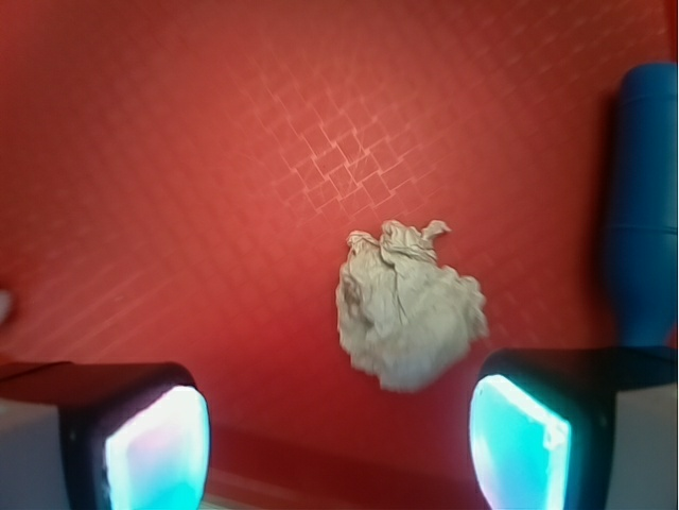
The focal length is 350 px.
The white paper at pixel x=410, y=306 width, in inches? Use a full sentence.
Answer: A grasp on the white paper at pixel x=410, y=306 requires a jaw opening of about 1.8 in.
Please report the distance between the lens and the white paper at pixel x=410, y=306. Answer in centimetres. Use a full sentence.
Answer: Along the camera's viewing axis, the white paper at pixel x=410, y=306 is 10.2 cm out.
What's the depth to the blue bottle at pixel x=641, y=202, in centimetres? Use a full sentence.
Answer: The blue bottle at pixel x=641, y=202 appears at a camera distance of 9.9 cm.
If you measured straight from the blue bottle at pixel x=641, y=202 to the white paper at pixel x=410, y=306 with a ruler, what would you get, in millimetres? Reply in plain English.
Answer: Straight-line distance, the blue bottle at pixel x=641, y=202 to the white paper at pixel x=410, y=306: 80 mm.
